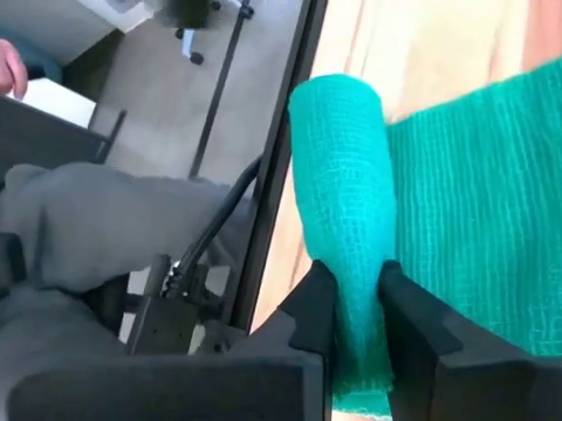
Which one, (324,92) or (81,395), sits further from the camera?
(324,92)

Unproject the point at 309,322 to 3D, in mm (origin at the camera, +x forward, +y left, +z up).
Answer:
(69, -5, -21)

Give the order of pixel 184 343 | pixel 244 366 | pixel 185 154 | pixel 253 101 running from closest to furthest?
pixel 244 366 → pixel 184 343 → pixel 253 101 → pixel 185 154

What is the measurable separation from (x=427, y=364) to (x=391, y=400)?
0.03 metres

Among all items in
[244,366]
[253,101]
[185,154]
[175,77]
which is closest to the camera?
[244,366]

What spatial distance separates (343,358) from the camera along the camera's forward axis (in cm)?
8.6

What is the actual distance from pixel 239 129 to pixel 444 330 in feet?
5.21

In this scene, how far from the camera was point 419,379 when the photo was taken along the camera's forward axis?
6.3 centimetres

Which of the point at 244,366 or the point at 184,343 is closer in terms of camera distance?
the point at 244,366

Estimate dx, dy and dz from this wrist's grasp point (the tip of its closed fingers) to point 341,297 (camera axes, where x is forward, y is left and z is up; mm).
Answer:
(-17, 7, -2)

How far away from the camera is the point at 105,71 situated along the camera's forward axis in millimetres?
2994

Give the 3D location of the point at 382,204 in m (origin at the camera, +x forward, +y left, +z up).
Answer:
(0.105, -0.029, 0.002)

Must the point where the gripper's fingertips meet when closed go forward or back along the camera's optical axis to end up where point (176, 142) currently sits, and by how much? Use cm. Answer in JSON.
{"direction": "forward", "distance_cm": 183.1}

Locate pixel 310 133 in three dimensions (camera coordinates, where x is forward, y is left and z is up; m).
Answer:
(0.111, -0.009, 0.022)

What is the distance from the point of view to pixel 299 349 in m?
0.06

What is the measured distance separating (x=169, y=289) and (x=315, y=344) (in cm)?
11.5

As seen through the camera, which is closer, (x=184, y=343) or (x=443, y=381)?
(x=443, y=381)

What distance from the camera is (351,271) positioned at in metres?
0.09

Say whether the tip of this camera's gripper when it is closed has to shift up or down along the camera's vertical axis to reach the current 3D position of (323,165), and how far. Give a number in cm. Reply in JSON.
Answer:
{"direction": "up", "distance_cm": 3.1}

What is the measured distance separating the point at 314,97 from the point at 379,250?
0.05 m

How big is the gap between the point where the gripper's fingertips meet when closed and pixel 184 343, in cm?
9.2

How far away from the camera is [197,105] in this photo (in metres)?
1.91

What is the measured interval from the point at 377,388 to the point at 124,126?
261.5cm

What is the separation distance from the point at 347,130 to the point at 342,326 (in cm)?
5.5

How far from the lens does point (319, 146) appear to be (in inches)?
4.24

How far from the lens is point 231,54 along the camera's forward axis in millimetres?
1829

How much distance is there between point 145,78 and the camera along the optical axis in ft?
8.00
